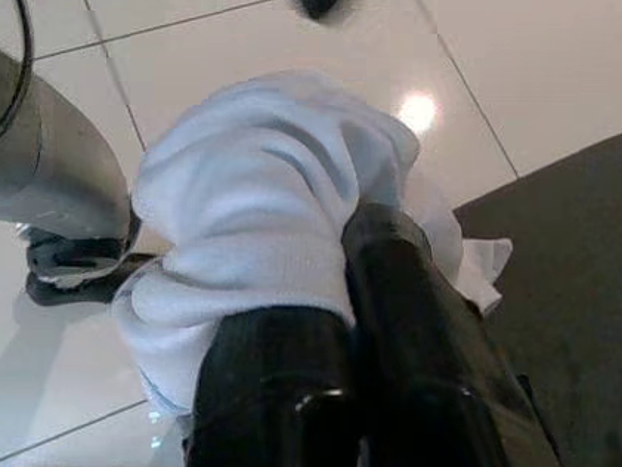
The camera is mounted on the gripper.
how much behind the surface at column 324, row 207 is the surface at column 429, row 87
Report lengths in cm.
93.2 cm
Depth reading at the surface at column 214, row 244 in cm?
7.6 cm
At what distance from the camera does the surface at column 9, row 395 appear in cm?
75.9 cm
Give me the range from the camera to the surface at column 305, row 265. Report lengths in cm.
6.9 cm
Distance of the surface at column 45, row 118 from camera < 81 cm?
yes
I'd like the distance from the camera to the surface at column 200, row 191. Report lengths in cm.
9.2 cm
